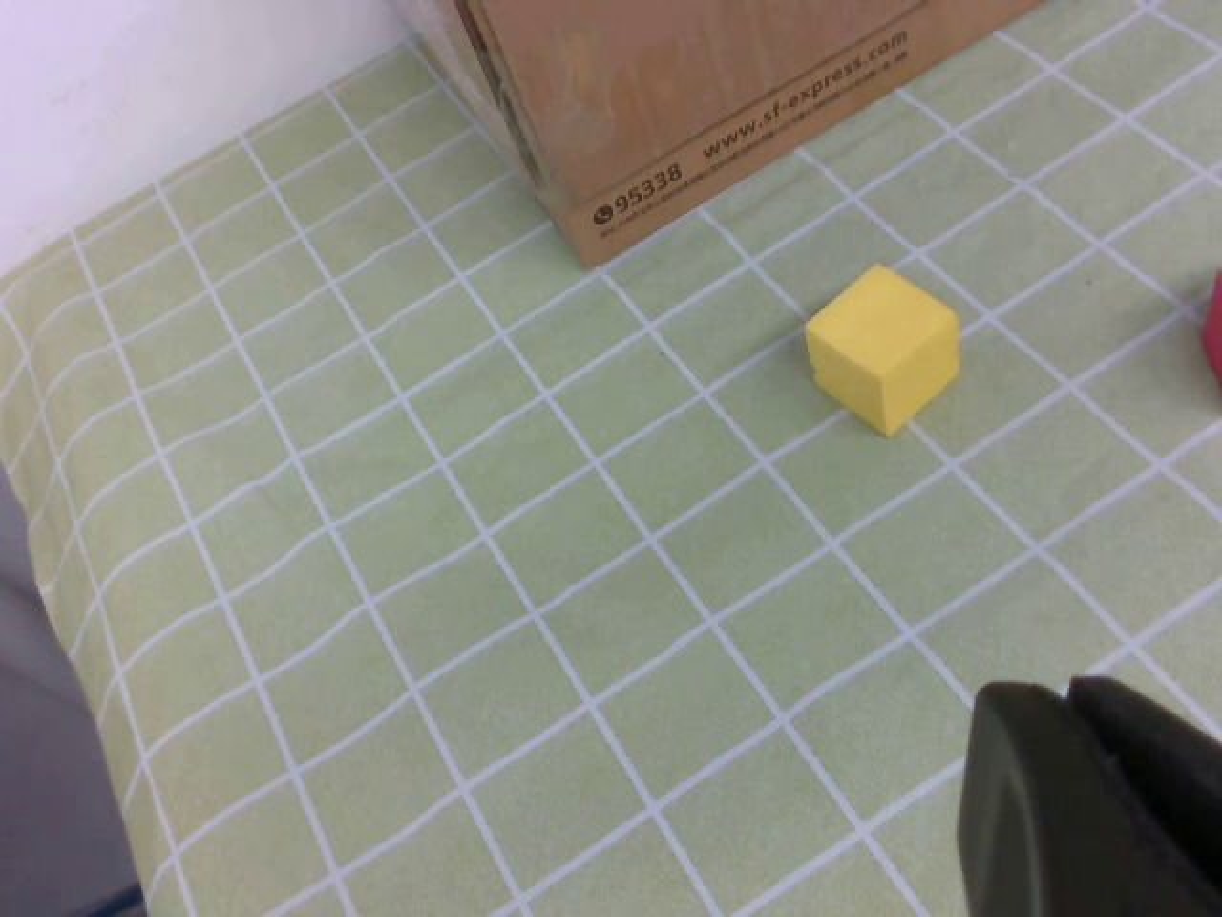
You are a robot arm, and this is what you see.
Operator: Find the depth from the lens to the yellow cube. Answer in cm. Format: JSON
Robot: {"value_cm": 38.0}
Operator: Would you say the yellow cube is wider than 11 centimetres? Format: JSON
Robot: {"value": false}
